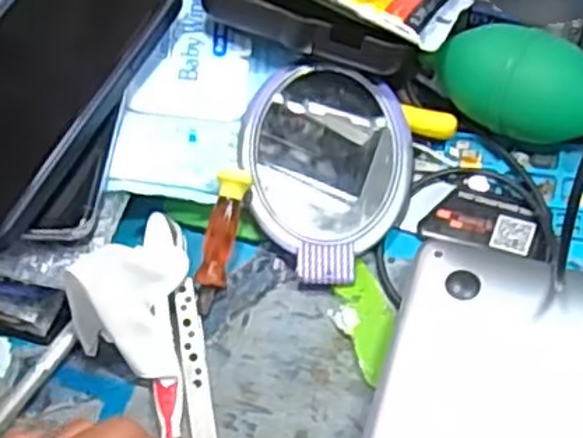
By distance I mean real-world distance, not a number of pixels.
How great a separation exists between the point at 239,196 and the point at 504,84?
130 millimetres

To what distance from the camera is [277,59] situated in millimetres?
432

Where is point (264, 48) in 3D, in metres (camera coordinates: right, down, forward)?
(-0.013, -0.086, 0.431)

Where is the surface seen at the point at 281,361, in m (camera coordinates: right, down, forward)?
(-0.004, 0.063, 0.358)

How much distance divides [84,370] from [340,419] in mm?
114

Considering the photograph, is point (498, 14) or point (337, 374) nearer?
point (337, 374)

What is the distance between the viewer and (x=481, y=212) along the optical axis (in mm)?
384

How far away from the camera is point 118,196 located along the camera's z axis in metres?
0.38

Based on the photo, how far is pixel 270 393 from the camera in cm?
35.0

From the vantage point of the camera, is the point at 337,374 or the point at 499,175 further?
the point at 499,175

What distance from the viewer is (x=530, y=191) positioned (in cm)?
38.5

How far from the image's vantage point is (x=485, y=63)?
15.06 inches

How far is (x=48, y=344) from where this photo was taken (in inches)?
14.43

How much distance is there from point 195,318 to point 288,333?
4.2 cm

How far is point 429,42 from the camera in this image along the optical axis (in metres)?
0.39

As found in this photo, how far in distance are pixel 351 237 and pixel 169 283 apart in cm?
8.5

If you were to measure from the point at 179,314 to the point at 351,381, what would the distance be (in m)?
0.08

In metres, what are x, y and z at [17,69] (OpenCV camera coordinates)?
(-0.138, -0.075, 0.432)

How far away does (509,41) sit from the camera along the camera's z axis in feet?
1.25

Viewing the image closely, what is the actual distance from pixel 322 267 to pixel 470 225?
73 mm
